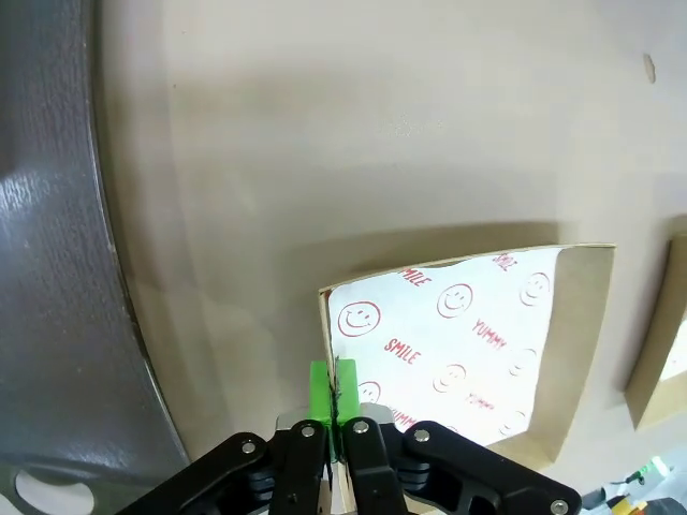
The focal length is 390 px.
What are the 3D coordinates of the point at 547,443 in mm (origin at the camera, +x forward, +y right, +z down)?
(189, 120, 106)

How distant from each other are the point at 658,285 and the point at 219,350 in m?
0.258

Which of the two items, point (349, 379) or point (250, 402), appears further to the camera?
point (250, 402)

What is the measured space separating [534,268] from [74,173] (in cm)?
20.5

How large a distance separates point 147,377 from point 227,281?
67mm

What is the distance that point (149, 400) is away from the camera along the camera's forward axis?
0.566 ft

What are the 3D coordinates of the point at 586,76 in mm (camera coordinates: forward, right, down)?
(140, 113, -86)

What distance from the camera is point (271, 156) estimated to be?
142 millimetres

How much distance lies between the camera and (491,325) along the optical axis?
16.9cm

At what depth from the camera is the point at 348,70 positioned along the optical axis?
0.438 feet

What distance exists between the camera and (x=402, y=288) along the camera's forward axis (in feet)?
0.503

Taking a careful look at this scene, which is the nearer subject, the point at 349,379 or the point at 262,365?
the point at 349,379

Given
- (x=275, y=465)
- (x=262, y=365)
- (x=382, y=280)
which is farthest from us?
(x=262, y=365)

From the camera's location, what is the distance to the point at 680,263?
0.170 metres

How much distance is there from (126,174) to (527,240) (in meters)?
0.176

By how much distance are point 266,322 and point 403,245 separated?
0.067 m

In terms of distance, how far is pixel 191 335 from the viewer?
16.5 centimetres

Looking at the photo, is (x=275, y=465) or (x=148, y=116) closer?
(x=275, y=465)

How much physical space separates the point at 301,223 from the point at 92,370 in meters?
0.130

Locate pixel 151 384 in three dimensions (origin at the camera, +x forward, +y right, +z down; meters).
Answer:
(0.169, -0.094, 0.060)

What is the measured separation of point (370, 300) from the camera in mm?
153

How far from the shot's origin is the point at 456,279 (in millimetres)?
157

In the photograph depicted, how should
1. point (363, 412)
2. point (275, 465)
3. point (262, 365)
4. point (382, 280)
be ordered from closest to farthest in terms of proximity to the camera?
point (275, 465), point (363, 412), point (382, 280), point (262, 365)
